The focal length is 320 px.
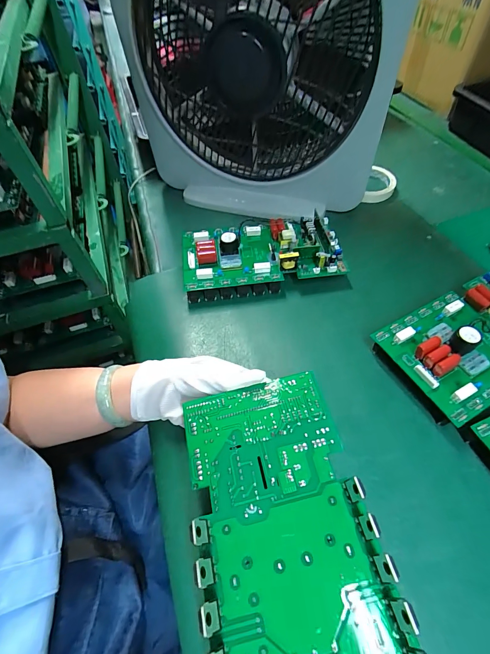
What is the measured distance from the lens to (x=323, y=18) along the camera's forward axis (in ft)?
1.283

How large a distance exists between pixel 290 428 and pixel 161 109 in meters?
0.493

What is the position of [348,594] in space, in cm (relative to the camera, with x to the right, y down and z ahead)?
(6.8, 17.5, 21.1)

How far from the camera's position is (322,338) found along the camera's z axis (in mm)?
407

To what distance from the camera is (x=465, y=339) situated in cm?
33.8

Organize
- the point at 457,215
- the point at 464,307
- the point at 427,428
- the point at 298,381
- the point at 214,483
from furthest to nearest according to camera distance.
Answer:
the point at 457,215
the point at 464,307
the point at 427,428
the point at 298,381
the point at 214,483

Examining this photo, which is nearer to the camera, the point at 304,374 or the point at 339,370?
the point at 304,374

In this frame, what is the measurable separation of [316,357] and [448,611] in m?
0.245

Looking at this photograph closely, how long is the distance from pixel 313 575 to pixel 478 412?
0.230 metres

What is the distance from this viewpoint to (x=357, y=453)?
0.332 metres

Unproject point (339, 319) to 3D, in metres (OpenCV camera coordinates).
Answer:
(0.125, -0.010, 0.425)

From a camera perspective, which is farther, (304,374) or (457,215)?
(457,215)

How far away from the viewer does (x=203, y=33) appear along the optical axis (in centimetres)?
44.2

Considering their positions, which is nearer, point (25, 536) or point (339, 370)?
point (25, 536)

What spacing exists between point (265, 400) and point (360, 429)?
0.124 metres

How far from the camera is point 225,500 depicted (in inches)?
9.87

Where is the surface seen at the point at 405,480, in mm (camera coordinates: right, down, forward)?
(157, 150, 314)

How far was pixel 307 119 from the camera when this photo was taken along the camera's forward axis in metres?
0.453

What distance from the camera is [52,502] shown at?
310 mm

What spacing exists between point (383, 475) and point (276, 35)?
499 millimetres

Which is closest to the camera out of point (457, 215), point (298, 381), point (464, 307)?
point (298, 381)

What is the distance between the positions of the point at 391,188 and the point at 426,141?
0.745 feet

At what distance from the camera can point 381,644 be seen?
196 mm
